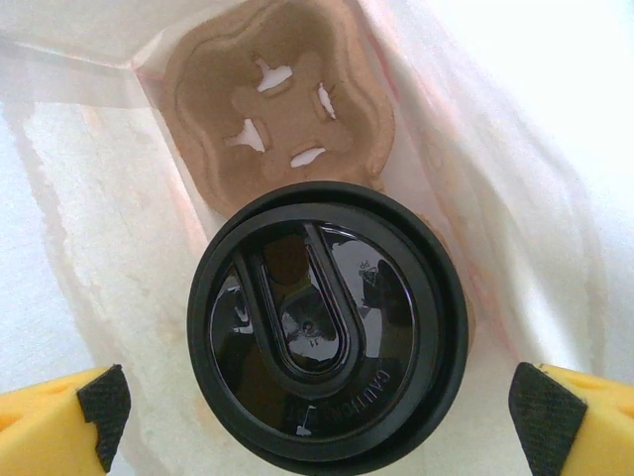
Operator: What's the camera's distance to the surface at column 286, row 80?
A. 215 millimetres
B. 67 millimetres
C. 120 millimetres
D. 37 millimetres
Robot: A.
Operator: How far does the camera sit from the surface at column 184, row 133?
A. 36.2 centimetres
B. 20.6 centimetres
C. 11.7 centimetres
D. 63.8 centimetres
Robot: B.
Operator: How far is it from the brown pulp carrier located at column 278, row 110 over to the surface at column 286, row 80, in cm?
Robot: 1.6 centimetres.
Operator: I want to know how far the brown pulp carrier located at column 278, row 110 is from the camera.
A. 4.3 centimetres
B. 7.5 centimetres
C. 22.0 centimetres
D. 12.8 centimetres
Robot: C.
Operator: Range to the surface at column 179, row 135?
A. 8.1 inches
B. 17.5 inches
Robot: A.
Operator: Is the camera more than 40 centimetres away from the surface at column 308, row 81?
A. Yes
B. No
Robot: B.
